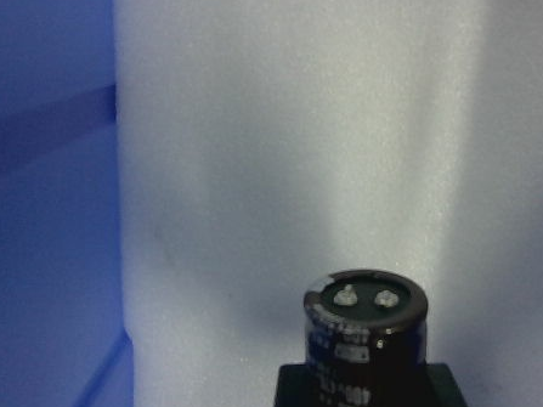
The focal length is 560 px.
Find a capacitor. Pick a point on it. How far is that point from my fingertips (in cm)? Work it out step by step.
Where the fingertips would meet: pixel (362, 398), depth ≈ 16.0 cm
Capacitor: pixel (365, 333), depth ≈ 12.4 cm
Ahead = object depth - fingertip depth = 12.4 - 16.0 = -3.6 cm
Right of the fingertips ≈ -0.2 cm
Down from the fingertips ≈ -2.8 cm
Straight-line distance = √(ahead² + right² + down²) = √((-3.6)² + (-0.2)² + (-2.8)²) = 4.6 cm
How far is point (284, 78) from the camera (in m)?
0.167
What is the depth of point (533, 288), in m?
0.186
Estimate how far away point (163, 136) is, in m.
0.172
